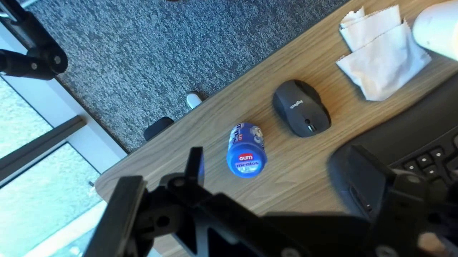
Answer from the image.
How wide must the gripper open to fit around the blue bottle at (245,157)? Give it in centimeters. 5.3 centimeters
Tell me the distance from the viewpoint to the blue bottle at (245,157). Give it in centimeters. 36.6 centimeters
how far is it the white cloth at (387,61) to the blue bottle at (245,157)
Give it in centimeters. 25.3 centimeters
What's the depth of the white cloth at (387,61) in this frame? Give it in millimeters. 387 millimeters
